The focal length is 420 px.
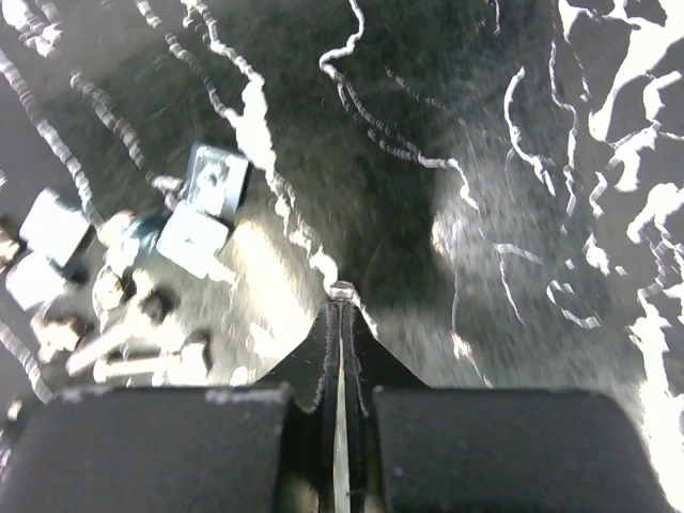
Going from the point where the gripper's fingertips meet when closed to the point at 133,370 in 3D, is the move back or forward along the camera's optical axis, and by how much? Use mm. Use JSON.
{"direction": "forward", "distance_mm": 25}

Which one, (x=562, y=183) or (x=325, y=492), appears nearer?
(x=325, y=492)

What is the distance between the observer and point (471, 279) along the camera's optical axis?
0.492 feet

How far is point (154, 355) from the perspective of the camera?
171 millimetres

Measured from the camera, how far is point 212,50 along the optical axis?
0.133m

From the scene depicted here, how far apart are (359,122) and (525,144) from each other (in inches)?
2.13

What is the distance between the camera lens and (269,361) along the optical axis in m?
0.168

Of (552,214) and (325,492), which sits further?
(552,214)

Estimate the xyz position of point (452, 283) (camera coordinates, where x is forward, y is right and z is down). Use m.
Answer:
(0.151, 0.038, 0.008)

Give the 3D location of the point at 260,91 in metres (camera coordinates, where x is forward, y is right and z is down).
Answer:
(0.136, -0.028, -0.055)

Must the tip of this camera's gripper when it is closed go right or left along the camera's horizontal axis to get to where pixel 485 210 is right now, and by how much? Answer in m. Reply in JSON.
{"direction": "right", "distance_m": 0.049}

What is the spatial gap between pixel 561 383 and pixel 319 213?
0.113 metres

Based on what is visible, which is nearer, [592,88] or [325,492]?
[325,492]

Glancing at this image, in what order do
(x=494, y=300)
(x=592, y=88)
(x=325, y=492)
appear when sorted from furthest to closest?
1. (x=494, y=300)
2. (x=592, y=88)
3. (x=325, y=492)

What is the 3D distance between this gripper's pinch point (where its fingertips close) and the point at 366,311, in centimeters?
1.2

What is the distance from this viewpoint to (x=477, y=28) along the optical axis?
125mm

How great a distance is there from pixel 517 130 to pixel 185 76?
0.109 m

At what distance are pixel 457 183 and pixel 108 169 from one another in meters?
0.122

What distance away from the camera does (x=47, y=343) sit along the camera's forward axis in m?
0.169

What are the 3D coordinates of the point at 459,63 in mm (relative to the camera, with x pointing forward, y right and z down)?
(128, 35, -61)

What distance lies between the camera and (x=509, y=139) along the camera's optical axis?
0.440ft

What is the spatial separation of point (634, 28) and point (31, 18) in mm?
187

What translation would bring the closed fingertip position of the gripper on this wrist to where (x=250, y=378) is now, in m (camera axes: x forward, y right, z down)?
(0.022, -0.037, 0.029)

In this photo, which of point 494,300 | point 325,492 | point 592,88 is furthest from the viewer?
point 494,300

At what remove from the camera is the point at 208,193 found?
144mm

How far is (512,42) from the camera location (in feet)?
0.411

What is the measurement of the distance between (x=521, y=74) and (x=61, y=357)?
206 millimetres
